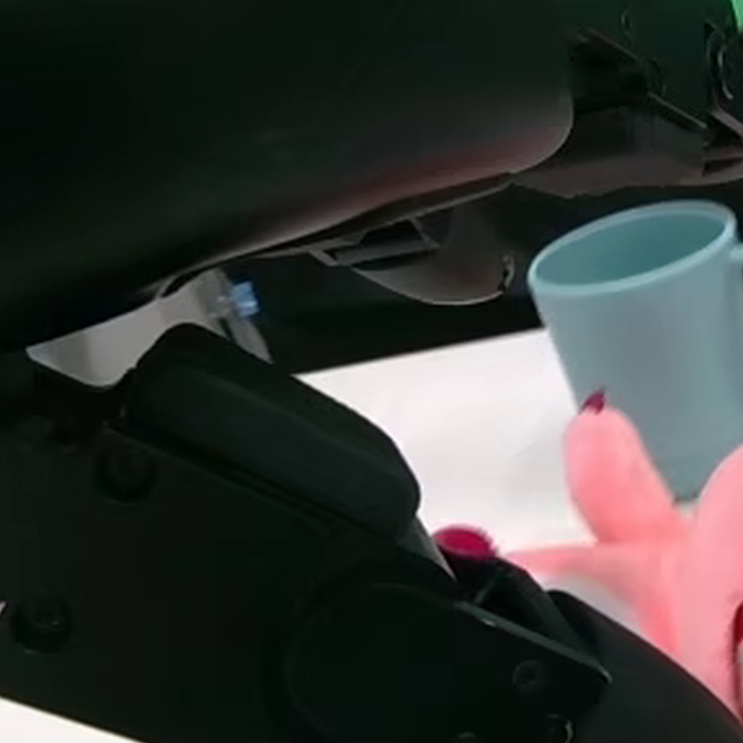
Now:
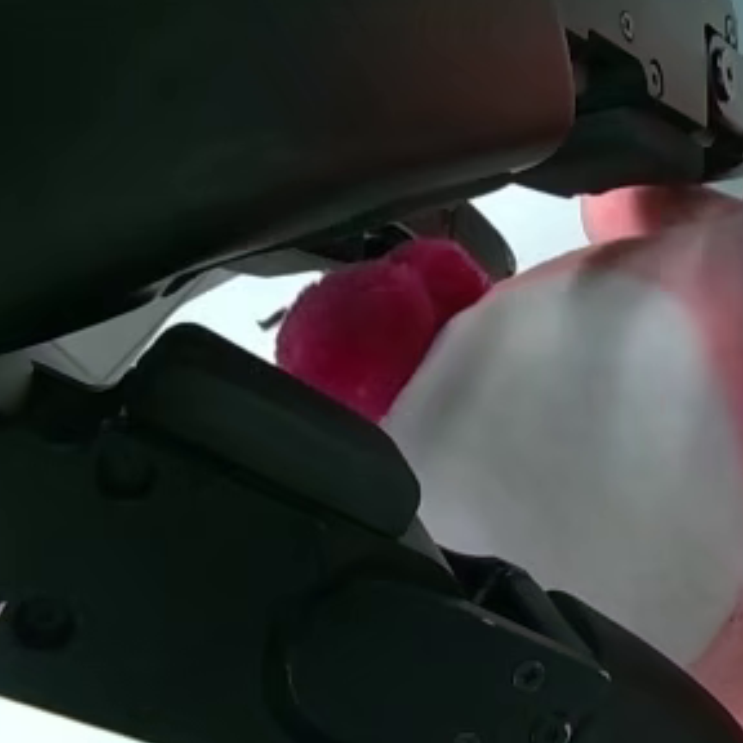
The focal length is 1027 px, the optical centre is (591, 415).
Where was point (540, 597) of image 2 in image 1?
on the gripper
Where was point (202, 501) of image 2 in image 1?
on the gripper
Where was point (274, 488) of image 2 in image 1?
on the gripper
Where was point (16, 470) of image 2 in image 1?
on the gripper
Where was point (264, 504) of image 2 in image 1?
on the gripper
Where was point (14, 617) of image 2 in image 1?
on the gripper
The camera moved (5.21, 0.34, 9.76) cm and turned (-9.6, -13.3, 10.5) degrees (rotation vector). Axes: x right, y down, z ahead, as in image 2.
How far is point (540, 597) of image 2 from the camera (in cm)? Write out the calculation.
Match in image 1: it moves with the camera, so can't triangulate
Depth ≈ 10.2 cm
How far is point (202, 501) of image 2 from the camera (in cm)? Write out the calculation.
Match in image 1: it moves with the camera, so can't triangulate
Depth ≈ 8.1 cm
